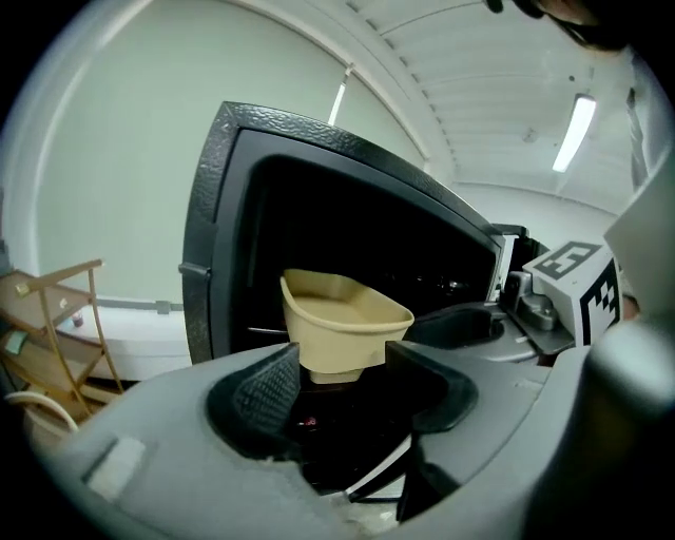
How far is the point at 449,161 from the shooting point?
2058mm

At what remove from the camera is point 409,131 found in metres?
1.50

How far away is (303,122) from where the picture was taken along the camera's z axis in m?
0.08

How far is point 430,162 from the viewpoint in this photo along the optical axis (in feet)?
6.49

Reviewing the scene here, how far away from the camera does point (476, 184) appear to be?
7.262 ft

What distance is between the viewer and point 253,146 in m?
0.08

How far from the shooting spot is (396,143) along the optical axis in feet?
4.82
